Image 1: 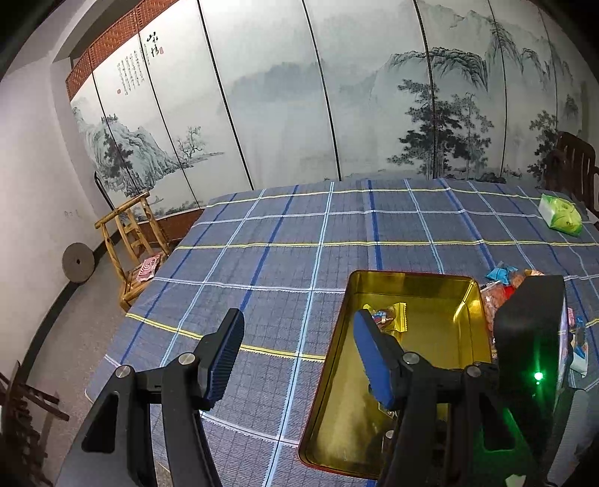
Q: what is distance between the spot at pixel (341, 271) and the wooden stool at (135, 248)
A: 124.4 cm
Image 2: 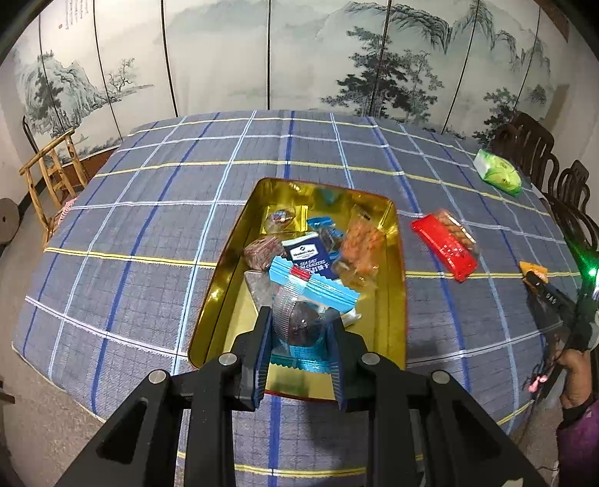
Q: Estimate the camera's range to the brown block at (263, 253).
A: 22.5 cm
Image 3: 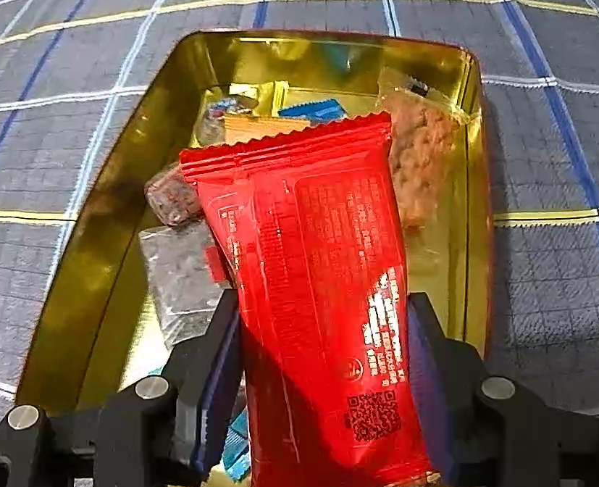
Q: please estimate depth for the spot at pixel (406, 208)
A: 20.6 cm
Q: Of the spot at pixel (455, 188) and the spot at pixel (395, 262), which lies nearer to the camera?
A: The spot at pixel (395, 262)
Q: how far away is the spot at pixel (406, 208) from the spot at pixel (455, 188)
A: 3.8 cm
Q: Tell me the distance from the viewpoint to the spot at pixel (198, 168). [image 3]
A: 11.7 cm
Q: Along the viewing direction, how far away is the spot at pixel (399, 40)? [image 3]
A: 22.3 cm
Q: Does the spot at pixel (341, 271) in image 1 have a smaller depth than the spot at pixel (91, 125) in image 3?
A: No
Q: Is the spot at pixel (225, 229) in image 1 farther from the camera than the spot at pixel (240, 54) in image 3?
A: Yes
